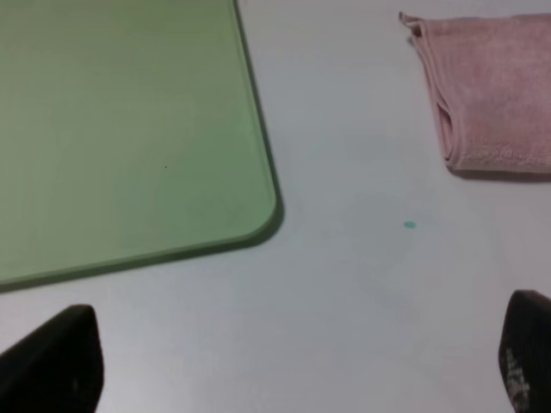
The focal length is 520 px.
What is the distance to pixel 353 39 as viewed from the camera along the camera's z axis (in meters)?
0.514

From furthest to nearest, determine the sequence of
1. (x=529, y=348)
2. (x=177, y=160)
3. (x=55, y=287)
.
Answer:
(x=177, y=160)
(x=55, y=287)
(x=529, y=348)

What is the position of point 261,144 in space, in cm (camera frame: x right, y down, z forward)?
(-1.2, -5.0, 44.1)

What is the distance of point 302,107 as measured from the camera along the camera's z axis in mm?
471

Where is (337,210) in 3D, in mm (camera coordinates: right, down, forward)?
(49, 5, 412)

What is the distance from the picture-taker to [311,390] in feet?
1.116

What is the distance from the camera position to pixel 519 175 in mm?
421

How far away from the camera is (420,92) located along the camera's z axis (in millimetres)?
473

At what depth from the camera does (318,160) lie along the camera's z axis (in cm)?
43.8

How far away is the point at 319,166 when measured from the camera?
435 millimetres

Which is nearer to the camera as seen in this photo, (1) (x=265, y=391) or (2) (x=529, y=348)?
(2) (x=529, y=348)

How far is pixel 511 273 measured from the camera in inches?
14.85

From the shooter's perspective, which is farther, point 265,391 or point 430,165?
point 430,165

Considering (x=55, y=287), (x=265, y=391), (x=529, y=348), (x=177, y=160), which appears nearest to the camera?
(x=529, y=348)

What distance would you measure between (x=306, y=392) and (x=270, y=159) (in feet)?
0.625

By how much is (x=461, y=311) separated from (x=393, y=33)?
0.284 metres

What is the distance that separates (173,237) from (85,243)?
0.068 m

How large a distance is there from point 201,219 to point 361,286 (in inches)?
5.22

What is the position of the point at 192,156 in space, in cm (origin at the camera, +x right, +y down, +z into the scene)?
(-7.0, -4.0, 44.4)

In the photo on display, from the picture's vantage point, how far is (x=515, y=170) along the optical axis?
41.3 cm

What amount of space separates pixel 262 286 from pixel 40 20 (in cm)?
38.0

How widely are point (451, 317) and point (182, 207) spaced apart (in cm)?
21.6

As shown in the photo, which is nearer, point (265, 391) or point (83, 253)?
point (265, 391)
